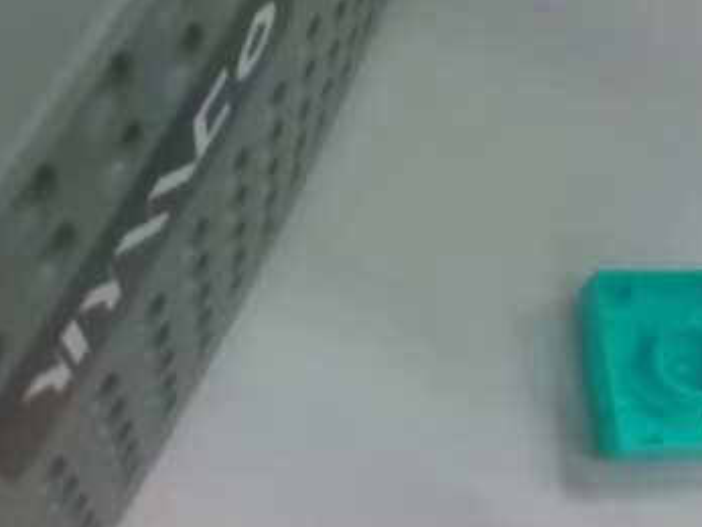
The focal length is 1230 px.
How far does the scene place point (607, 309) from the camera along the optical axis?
0.218m

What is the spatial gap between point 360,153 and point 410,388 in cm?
4.6

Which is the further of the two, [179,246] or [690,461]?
[690,461]

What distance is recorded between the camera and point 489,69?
0.241 m

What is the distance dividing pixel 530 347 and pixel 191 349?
74mm

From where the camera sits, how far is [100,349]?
0.120 meters

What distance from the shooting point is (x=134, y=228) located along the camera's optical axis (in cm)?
11.1

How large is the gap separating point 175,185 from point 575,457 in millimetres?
121

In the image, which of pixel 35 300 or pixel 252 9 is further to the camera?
pixel 252 9

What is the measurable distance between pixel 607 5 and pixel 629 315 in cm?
6.8

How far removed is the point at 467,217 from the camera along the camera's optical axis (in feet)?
0.754

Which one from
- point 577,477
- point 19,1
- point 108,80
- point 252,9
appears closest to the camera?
point 19,1

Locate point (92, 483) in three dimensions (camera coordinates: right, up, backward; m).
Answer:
(-0.031, -0.027, -0.150)

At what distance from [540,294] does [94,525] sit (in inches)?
3.77

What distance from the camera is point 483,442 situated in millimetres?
216

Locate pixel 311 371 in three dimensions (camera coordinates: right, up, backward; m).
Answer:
(-0.007, -0.019, -0.216)

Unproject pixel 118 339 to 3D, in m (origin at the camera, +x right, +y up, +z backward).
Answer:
(-0.024, -0.008, -0.126)

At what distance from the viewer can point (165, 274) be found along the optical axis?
0.132 m

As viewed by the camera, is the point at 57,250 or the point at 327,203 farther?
the point at 327,203

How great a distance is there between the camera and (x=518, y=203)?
0.232m

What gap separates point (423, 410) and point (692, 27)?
0.318 feet

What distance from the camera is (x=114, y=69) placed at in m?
0.085

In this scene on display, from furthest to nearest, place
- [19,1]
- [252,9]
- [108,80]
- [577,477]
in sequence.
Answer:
1. [577,477]
2. [252,9]
3. [108,80]
4. [19,1]
